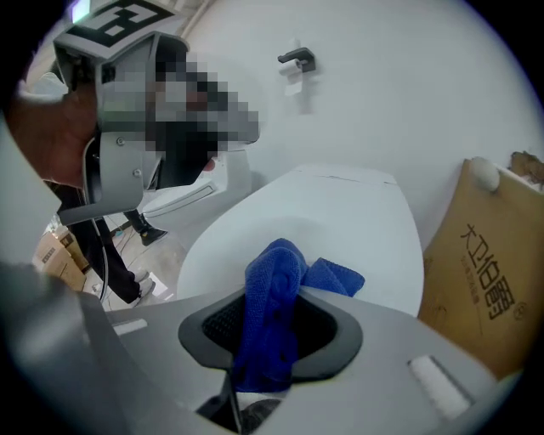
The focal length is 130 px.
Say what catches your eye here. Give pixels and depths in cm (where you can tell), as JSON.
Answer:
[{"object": "cloth", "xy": [274, 297], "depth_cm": 8.0}, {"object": "lid", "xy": [341, 222]}]

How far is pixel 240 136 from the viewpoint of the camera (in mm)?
111

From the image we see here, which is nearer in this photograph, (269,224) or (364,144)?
(269,224)

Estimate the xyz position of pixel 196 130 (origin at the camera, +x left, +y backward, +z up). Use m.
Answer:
(0.059, -0.081, 0.070)

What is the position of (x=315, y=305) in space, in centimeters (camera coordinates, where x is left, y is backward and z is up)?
(-2.6, -6.6, -5.2)

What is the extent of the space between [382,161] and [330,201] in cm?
49.8

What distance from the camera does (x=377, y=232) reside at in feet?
0.58

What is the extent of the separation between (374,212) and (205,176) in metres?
1.11

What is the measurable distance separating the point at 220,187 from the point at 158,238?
1083 mm

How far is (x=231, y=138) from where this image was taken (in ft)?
0.35

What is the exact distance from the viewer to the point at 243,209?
29.4cm

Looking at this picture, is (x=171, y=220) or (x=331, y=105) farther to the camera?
(x=171, y=220)

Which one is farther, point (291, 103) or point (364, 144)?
point (291, 103)

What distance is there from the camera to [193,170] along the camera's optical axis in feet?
0.36

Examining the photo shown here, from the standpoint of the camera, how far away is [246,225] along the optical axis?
241 millimetres

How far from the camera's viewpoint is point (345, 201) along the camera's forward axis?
26.3cm

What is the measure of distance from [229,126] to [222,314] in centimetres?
14.3

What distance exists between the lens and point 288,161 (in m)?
0.81
